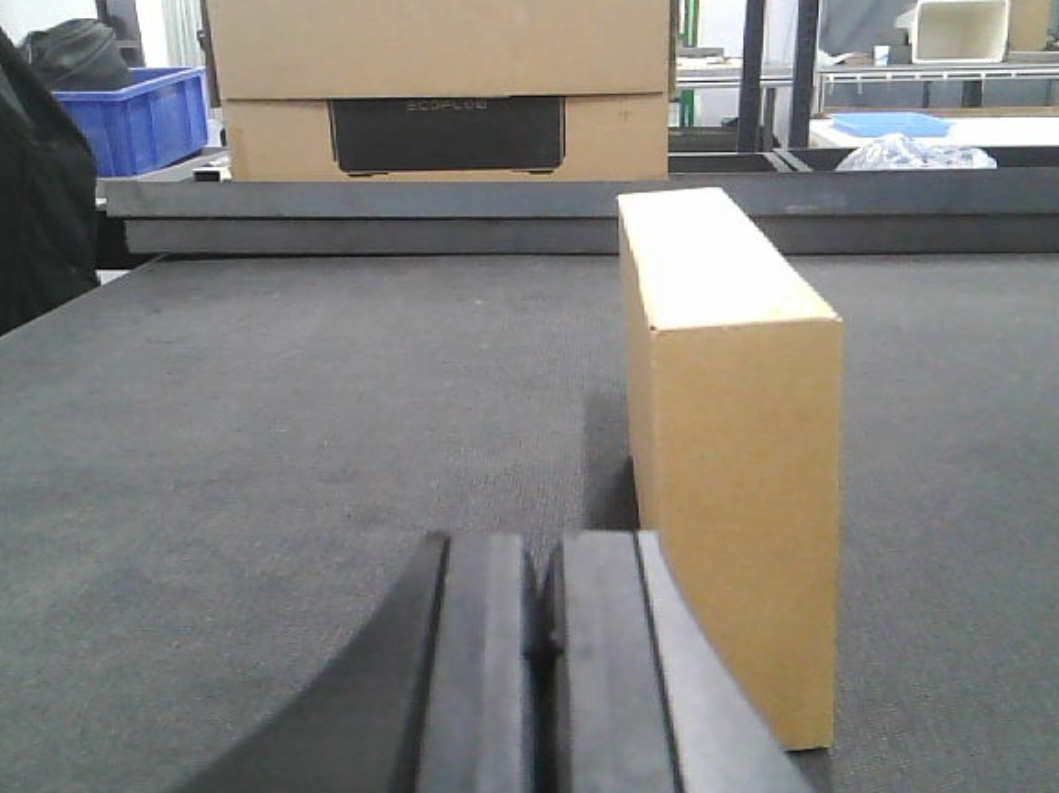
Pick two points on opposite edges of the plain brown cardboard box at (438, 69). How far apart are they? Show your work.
Real size ~ 46.3 cm
Edges: (218, 73), (670, 66)
Size in pixels = sqrt((670 - 218)**2 + (73 - 66)**2) = 452 px
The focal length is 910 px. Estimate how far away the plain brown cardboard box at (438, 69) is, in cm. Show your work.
Distance from the camera = focal length * real size / size in pixels = 910 * 46.3 / 452 = 93.2 cm
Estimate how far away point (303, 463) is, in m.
0.52
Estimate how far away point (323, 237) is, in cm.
97.8
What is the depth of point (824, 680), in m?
0.30
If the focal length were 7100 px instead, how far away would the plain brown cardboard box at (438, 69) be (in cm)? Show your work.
Distance from the camera = focal length * real size / size in pixels = 7100 * 46.3 / 452 = 727.3 cm
